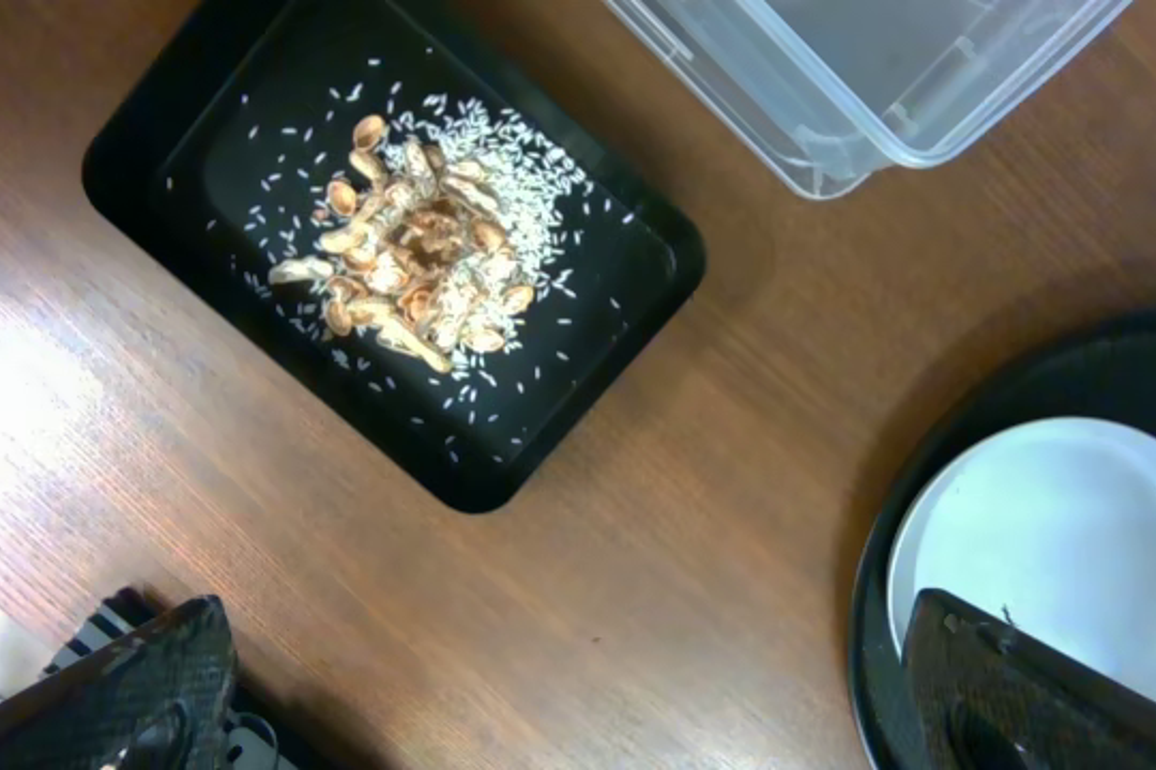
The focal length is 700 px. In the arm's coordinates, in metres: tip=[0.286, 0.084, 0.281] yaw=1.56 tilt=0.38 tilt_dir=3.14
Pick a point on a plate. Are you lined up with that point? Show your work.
Plate: at (1056, 559)
Going straight down, the gripper lands at: (575, 409)
Offset right in the image ≈ 0.271 m
Offset up in the image ≈ -0.081 m
Image right, in the arm's axes = (cos(yaw), sin(yaw)) = (cos(1.56), sin(1.56)) = (0.011, 1.000)
Image up, in the arm's axes = (-sin(yaw), cos(yaw)) = (-1.000, 0.011)
Move = offset right × image right + offset up × image up = 0.271 × (0.011, 1.000) + (-0.081) × (-1.000, 0.011) = (0.084, 0.270) m
Target = tip + move = (0.286, 0.084) + (0.084, 0.270) = (0.370, 0.354) m
Length of the move = √(0.084² + 0.270²) = 0.283 m
Lined up (within 0.02 m)? 0.283 ≥ 0.02, so no
